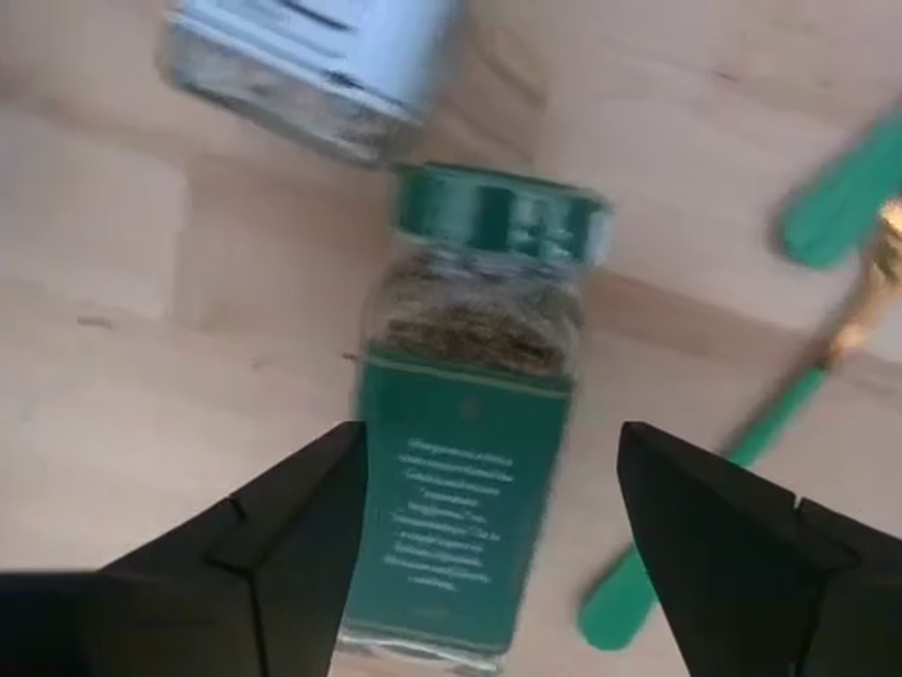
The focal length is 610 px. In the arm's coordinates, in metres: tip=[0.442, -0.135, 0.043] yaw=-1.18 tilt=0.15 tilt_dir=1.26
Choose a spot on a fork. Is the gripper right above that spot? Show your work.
Fork: at (861, 322)
Spot straight below the gripper: (499, 444)
Error right in the image ≈ 0.084 m
Error up in the image ≈ 0.014 m
Image right, in the arm's axes = (cos(yaw), sin(yaw)) = (cos(-1.18), sin(-1.18)) = (0.381, -0.925)
Image up, in the arm's axes = (-sin(yaw), cos(yaw)) = (0.925, 0.381)
Move = error right · image right + error up · image up = 0.084 · (0.381, -0.925) + 0.014 · (0.925, 0.381) = (0.045, -0.072) m
Goal = tip + move = (0.442, -0.135) + (0.045, -0.072) = (0.487, -0.207) m
Distance to move = √(0.045² + (-0.072)²) = 0.085 m
Lined up (within 0.02 m)? 0.085 ≥ 0.02, so no
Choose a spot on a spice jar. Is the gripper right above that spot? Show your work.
Spice jar: at (466, 393)
Spot straight below the gripper: (499, 444)
Error right in the image ≈ -0.006 m
Error up in the image ≈ 0.009 m
Image right, in the arm's axes = (cos(yaw), sin(yaw)) = (cos(-1.18), sin(-1.18)) = (0.381, -0.925)
Image up, in the arm's axes = (-sin(yaw), cos(yaw)) = (0.925, 0.381)
Move = error right · image right + error up · image up = -0.006 · (0.381, -0.925) + 0.009 · (0.925, 0.381) = (0.006, 0.009) m
Goal = tip + move = (0.442, -0.135) + (0.006, 0.009) = (0.448, -0.126) m
Distance to move = √(0.006² + 0.009²) = 0.011 m
Lined up (within 0.02 m)? 0.011 < 0.02, so yes
